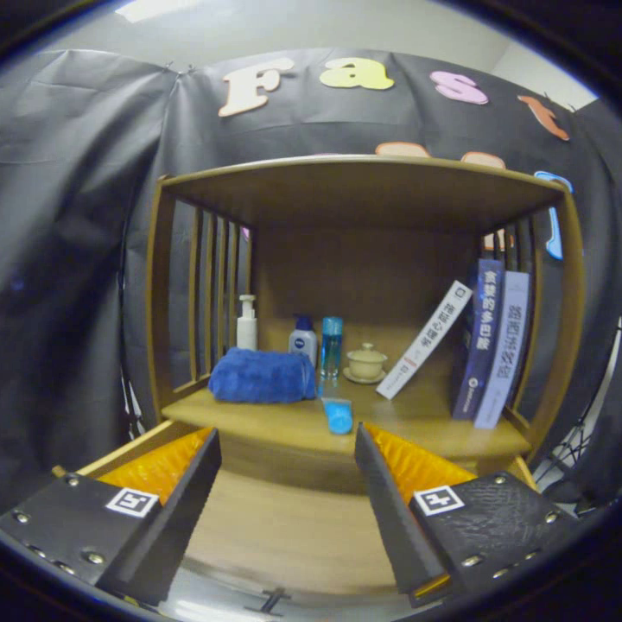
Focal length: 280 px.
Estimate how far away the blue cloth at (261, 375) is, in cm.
43.8
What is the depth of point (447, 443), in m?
0.300
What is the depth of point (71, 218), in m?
0.497
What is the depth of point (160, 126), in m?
0.661
